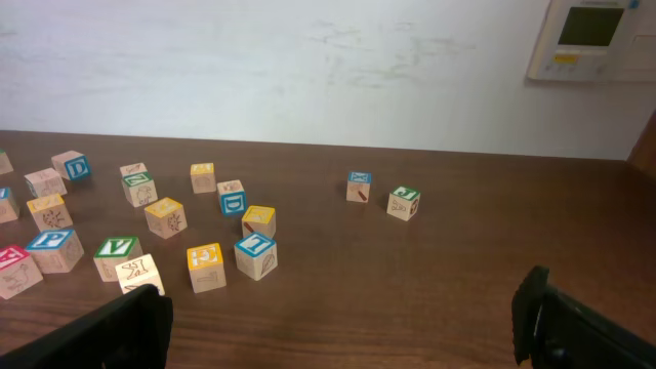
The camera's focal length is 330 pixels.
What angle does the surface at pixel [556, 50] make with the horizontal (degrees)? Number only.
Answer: 89
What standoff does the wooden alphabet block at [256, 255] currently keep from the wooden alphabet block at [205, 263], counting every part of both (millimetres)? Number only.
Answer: 13
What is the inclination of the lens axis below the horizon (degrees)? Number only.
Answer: 29
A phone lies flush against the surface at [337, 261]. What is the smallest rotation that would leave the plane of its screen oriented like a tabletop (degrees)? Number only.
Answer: 0
